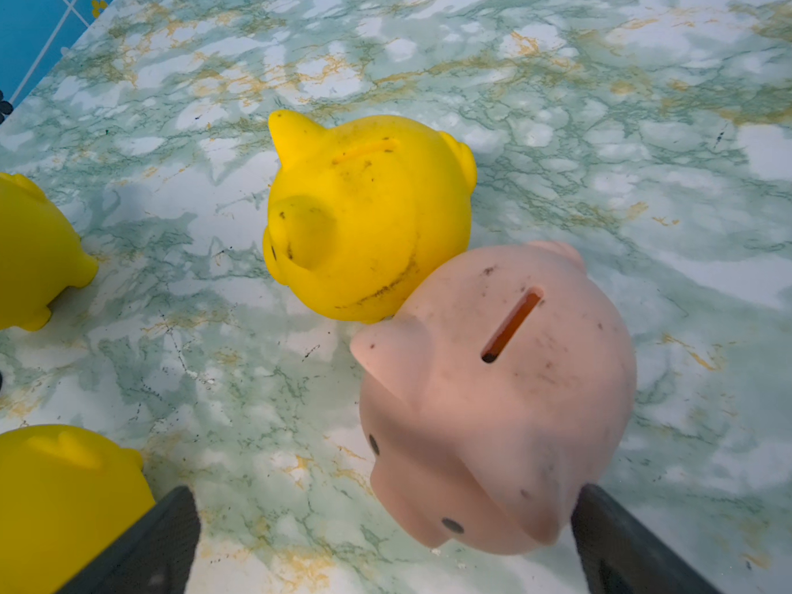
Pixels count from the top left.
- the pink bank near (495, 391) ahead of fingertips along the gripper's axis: 3.2 centimeters
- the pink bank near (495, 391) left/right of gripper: Right
